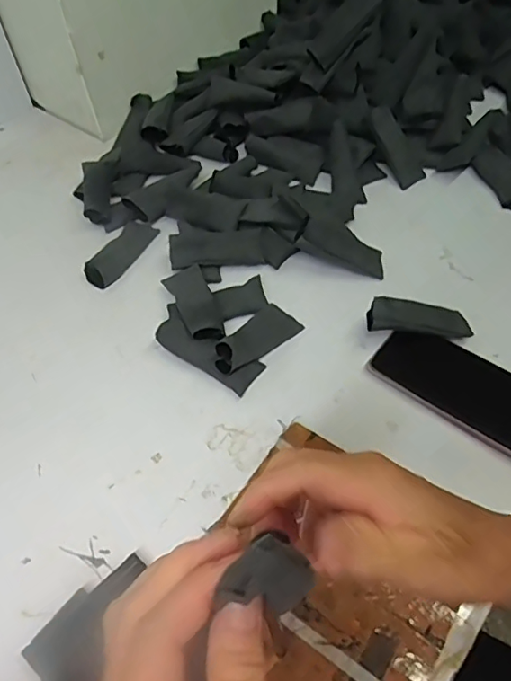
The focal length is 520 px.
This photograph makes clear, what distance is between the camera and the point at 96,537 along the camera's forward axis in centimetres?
42.2

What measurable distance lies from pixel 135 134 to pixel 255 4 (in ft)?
1.216

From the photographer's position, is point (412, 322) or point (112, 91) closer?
point (412, 322)

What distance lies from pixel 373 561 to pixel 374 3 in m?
0.697

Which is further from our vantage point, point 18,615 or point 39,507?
point 39,507

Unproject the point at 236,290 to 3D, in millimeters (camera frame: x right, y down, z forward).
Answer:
(-21, -53, 558)

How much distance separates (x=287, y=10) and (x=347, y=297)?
691 mm

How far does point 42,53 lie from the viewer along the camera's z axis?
736 millimetres

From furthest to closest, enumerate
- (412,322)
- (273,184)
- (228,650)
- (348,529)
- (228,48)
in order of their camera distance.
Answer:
1. (228,48)
2. (273,184)
3. (412,322)
4. (348,529)
5. (228,650)

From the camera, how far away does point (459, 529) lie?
0.218 meters

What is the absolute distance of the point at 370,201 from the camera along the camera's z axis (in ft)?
2.165

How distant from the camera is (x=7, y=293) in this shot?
58.4cm

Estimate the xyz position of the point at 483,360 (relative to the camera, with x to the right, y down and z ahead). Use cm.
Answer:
(21.6, 1.9, 49.7)

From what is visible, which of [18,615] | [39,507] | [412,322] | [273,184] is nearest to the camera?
[18,615]

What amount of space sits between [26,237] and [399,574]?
58.1 cm

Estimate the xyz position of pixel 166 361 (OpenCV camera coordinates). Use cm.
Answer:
(-8.7, 2.1, 51.8)

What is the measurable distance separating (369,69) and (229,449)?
0.549 metres

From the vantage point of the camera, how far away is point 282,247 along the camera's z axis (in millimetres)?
597

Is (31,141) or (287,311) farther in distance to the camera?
(31,141)

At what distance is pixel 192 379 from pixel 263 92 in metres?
0.416

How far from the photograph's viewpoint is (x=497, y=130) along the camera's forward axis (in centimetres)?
69.6

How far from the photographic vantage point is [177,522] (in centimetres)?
42.6

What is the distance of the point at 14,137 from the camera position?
0.785m
